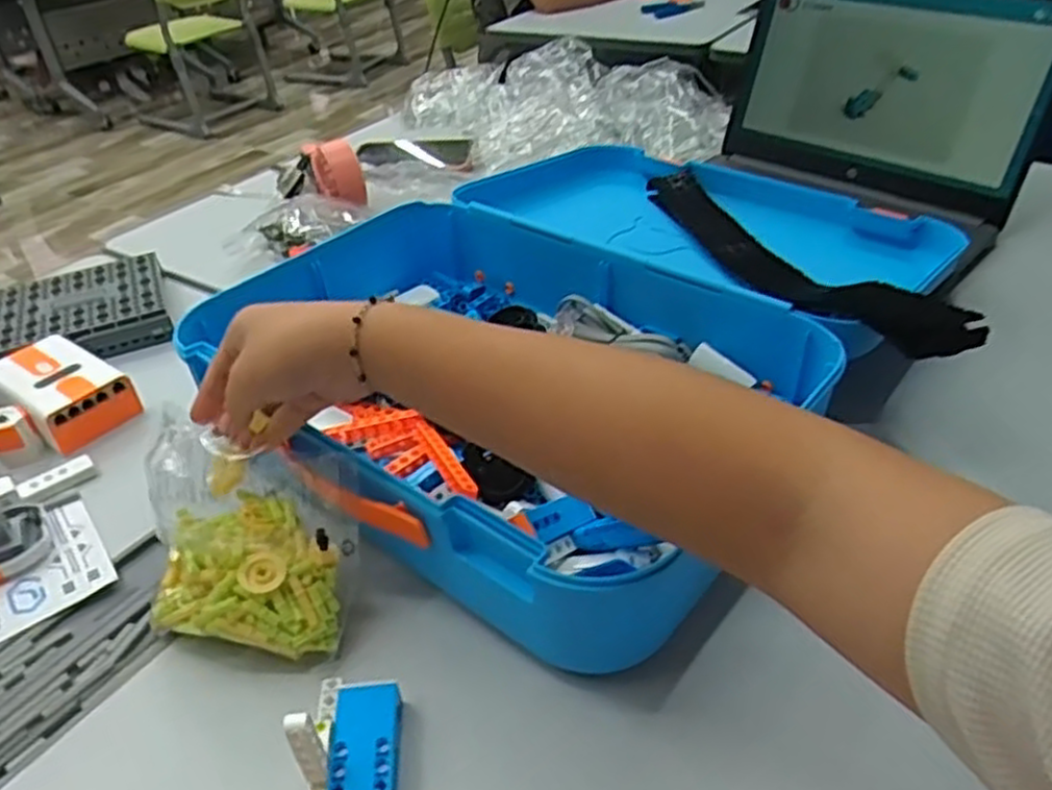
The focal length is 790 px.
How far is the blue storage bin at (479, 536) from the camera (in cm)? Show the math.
Opposite edges: (198, 302), (679, 626)
Real size ≈ 41.2 cm
Size in pixels = √((679 - 198)² + (626 - 302)²) = 580 px
Depth = focal length · real size / size in pixels = 790 · 41.2 / 580 = 56.1 cm
